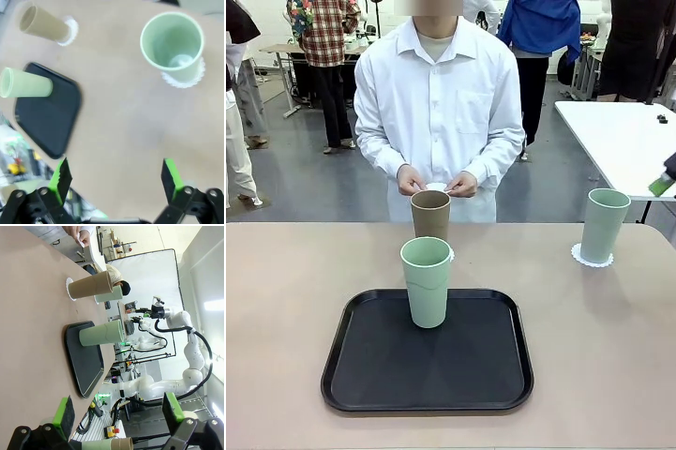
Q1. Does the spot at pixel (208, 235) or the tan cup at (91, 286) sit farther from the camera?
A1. spot at pixel (208, 235)

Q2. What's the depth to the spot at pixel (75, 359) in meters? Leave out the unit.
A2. 0.56

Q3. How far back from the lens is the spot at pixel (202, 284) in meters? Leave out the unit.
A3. 3.30

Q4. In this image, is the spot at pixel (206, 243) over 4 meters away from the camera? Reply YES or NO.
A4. NO

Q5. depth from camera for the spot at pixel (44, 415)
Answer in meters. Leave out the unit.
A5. 0.34

